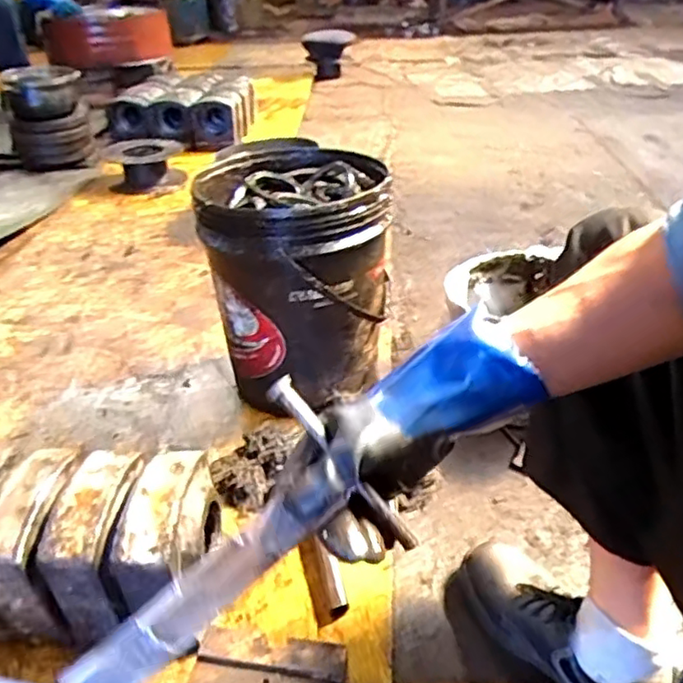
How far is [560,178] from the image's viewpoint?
2163 millimetres

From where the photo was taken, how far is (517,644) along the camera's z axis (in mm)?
708

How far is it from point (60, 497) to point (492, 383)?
0.52m

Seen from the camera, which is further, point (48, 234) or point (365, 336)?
point (48, 234)

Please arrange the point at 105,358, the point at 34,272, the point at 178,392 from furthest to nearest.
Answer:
the point at 34,272, the point at 105,358, the point at 178,392

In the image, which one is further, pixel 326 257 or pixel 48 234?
pixel 48 234

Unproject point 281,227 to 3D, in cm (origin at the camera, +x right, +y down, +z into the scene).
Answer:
(-8.4, -16.0, 88.7)

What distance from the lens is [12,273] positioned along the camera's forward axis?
68.64 inches

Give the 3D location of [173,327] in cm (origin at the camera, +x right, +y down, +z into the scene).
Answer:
(-37.5, -3.0, 140.9)

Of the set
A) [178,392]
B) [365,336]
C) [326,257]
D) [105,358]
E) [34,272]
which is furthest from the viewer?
[34,272]

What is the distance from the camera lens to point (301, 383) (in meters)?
1.05

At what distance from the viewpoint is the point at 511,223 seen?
1897 mm

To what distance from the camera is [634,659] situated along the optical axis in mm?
606

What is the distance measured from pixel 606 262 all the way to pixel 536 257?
76.4 cm

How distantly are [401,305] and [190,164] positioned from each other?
1680 millimetres

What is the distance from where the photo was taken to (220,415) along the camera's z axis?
112.0 cm

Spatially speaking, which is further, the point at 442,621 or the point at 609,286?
the point at 442,621

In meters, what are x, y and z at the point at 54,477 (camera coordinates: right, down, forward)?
(-0.335, 0.159, 0.739)

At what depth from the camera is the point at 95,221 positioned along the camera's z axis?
2075 mm

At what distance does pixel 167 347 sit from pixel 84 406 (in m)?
0.22

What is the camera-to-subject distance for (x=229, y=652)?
0.65 meters

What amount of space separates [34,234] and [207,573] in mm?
1877

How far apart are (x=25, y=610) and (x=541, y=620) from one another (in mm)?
569
